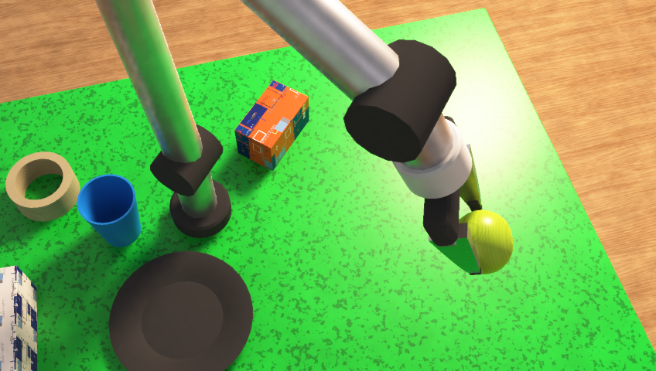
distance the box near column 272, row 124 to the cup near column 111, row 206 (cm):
29.0
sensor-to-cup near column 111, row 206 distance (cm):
117.7
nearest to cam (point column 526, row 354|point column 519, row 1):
point column 526, row 354
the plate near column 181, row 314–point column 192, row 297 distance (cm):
3.1
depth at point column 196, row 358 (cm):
108.4
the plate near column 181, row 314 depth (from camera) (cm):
111.8
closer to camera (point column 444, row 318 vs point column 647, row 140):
point column 444, row 318
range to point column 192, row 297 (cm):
113.2
